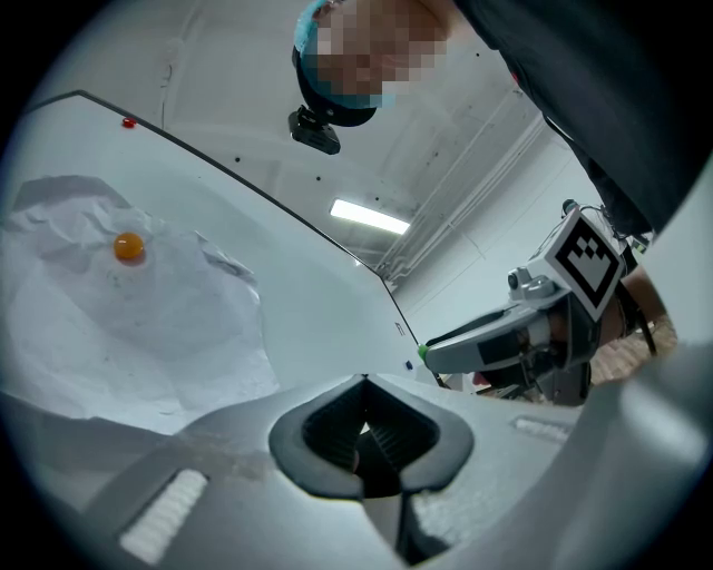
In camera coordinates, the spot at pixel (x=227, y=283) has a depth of 0.16 m.
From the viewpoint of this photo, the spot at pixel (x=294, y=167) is 1.92 m away.
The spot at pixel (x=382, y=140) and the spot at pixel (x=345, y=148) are 0.58 m apart.
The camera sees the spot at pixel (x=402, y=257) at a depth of 3.44 m.
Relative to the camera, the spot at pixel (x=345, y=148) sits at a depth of 1.97 m.
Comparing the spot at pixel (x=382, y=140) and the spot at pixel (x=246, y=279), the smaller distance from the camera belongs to the spot at pixel (x=246, y=279).
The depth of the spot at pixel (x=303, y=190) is 2.24 m.
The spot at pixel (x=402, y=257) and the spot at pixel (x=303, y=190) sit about 2.26 m from each other.
